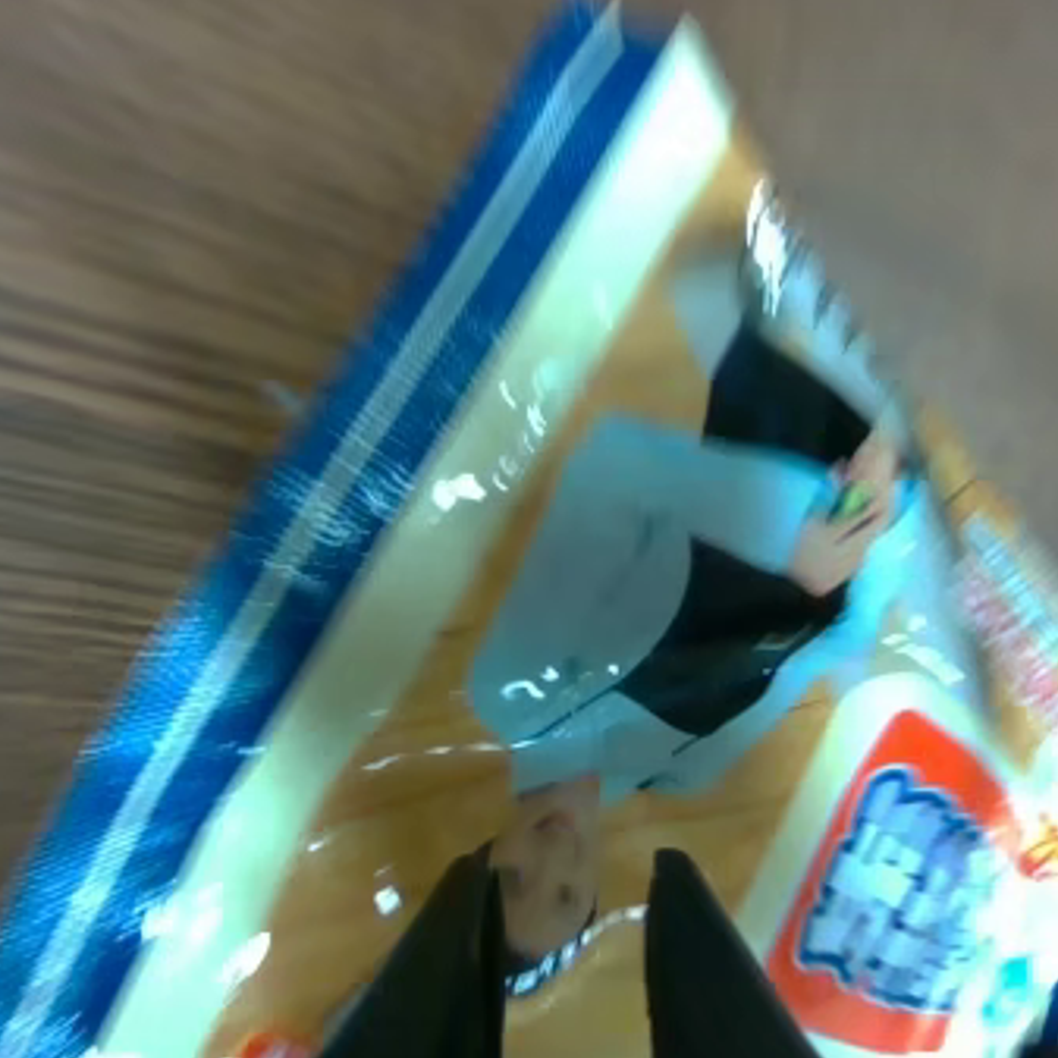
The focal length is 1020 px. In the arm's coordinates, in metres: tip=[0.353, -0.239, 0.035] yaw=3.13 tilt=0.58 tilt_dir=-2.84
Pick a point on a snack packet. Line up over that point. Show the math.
Snack packet: at (626, 607)
Where the gripper would land: (452, 789)
Error right in the picture: about 0.021 m
Error up in the picture: about 0.020 m
Picture right, in the arm's axes = (cos(yaw), sin(yaw)) = (cos(3.13), sin(3.13)) = (-1.000, 0.012)
Picture up, in the arm's axes = (-sin(yaw), cos(yaw)) = (-0.012, -1.000)
Move = error right * picture right + error up * picture up = 0.021 * (-1.000, 0.012) + 0.020 * (-0.012, -1.000) = (-0.021, -0.020) m
Goal = tip + move = (0.353, -0.239) + (-0.021, -0.020) = (0.332, -0.259) m
Distance to move = sqrt((-0.021)^2 + (-0.020)^2) = 0.029 m
Lined up before the move (within 0.02 m)? 0.029 >= 0.02, so no
